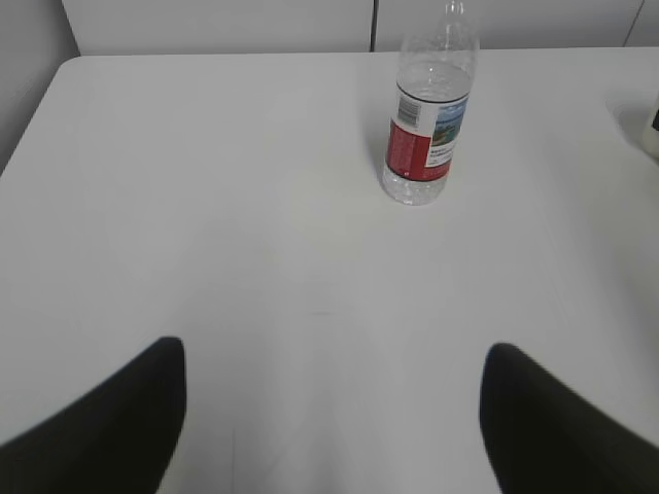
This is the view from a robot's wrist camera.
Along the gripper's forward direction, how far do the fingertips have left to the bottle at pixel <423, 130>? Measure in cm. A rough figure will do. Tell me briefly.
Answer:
33cm forward.
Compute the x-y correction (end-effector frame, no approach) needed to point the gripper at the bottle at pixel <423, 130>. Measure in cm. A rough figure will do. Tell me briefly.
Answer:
7cm right and 0cm up in the gripper's own frame.
